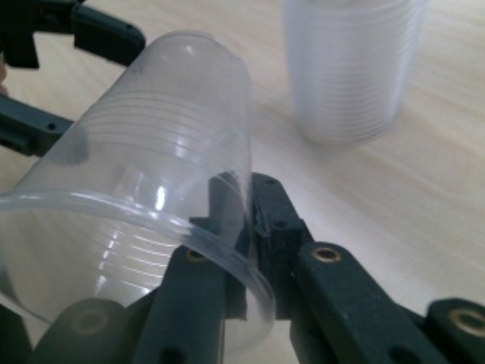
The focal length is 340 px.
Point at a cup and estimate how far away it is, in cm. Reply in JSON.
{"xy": [352, 33], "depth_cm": 15.6}
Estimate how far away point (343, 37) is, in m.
0.159
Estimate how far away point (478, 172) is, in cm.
18.4
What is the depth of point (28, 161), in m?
0.292
